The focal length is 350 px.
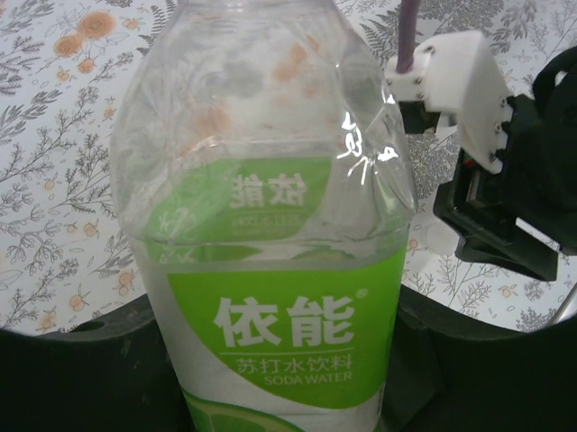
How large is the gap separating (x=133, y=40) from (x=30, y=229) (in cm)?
24.0

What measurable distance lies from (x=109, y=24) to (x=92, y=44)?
0.109ft

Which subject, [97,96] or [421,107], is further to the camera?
[97,96]

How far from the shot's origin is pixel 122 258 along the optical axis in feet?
1.101

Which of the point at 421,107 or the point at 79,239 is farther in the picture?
the point at 79,239

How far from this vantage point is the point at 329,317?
60 millimetres

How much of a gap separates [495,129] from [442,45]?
2.15 inches

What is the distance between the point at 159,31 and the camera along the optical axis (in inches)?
16.27

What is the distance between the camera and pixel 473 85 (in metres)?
0.178

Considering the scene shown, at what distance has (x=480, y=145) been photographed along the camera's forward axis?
0.611 ft

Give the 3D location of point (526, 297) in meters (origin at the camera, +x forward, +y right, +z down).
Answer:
(0.331, 0.229, 0.077)

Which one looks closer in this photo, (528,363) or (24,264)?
(528,363)

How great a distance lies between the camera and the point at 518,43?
0.417 m

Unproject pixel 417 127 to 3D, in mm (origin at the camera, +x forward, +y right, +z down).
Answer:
(197, 74, -50)

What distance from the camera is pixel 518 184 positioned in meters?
0.196

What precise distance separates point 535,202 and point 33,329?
234 millimetres

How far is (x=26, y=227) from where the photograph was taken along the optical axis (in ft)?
1.124

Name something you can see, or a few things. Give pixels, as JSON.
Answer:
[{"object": "green-and-white label", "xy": [270, 297]}]
